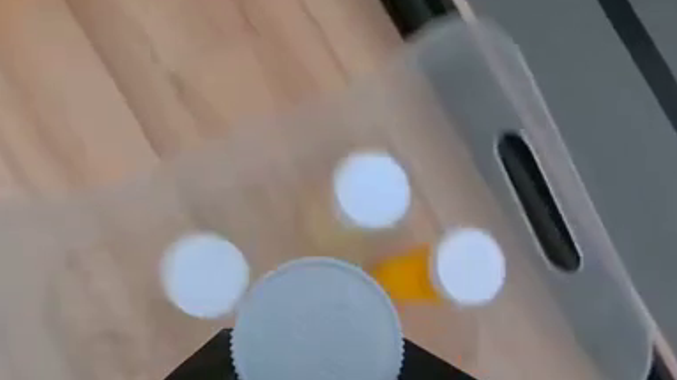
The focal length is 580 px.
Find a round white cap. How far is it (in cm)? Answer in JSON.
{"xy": [205, 273], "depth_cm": 18.3}
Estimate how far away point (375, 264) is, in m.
0.261
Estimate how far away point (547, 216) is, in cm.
21.0
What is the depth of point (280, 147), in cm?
26.1
